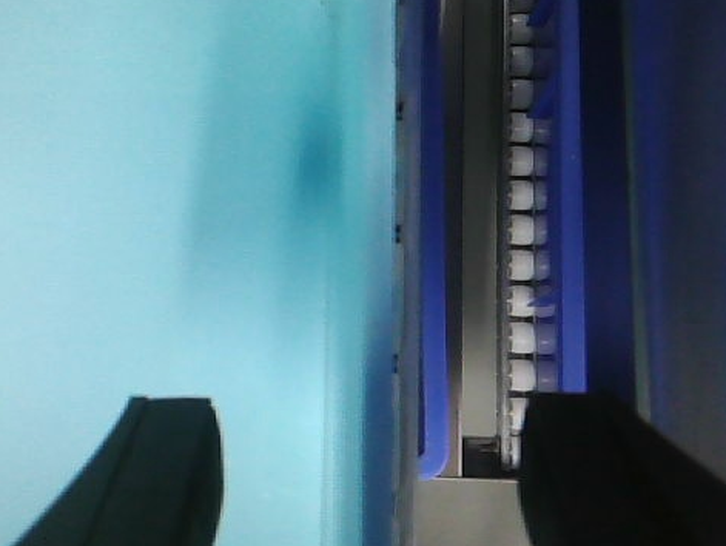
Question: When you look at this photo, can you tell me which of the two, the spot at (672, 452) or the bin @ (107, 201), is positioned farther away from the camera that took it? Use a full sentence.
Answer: Of the spot at (672, 452) and the bin @ (107, 201), the one sitting further away is the bin @ (107, 201).

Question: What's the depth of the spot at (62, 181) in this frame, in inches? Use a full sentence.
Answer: The camera is separated from the spot at (62, 181) by 8.3 inches.

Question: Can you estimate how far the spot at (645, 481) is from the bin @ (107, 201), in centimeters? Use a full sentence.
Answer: As the crow flies, the bin @ (107, 201) to the spot at (645, 481) is 16.5 centimeters.

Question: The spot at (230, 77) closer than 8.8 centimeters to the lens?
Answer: Nope

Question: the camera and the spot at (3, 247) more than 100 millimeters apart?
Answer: Yep

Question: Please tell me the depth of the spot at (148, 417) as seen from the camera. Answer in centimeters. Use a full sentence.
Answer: The camera is separated from the spot at (148, 417) by 10.4 centimeters.

